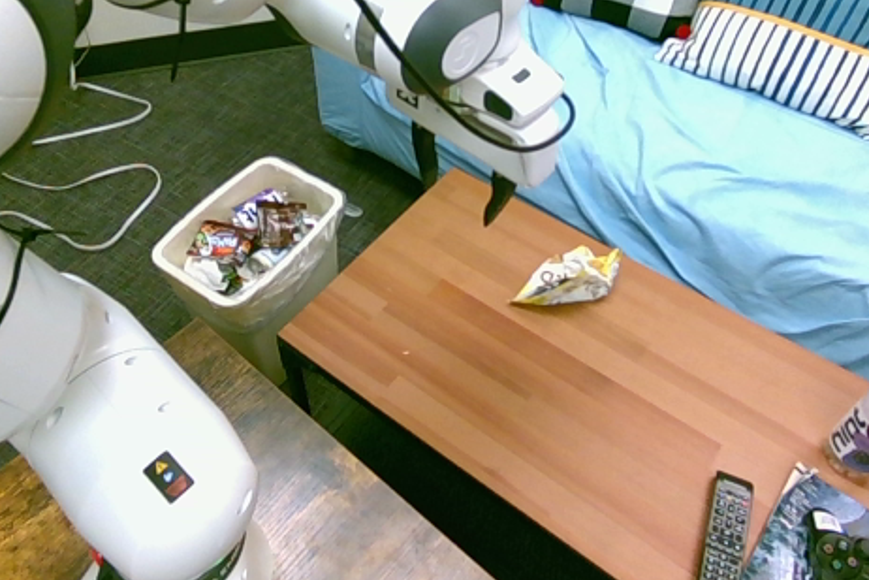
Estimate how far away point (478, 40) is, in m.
0.578
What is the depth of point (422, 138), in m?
0.807
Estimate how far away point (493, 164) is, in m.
0.743
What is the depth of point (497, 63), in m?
0.657
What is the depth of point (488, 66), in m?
0.656
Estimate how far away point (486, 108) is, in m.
0.672
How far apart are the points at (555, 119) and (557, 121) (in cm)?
0.4
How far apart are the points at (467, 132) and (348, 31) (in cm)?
20.0
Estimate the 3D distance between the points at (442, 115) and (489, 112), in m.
0.079
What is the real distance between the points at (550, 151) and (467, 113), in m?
0.089
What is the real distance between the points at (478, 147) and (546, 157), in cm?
7.2
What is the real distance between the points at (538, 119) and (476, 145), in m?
0.082
